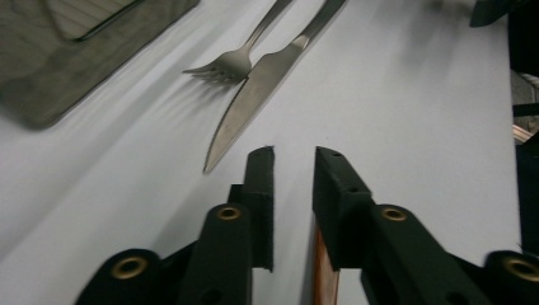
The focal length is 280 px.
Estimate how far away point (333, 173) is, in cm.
8.5
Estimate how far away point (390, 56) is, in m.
0.227
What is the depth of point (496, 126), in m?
0.214
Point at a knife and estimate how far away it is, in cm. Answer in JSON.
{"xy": [268, 73], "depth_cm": 18.9}
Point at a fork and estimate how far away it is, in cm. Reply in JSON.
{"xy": [229, 69], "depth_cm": 18.2}
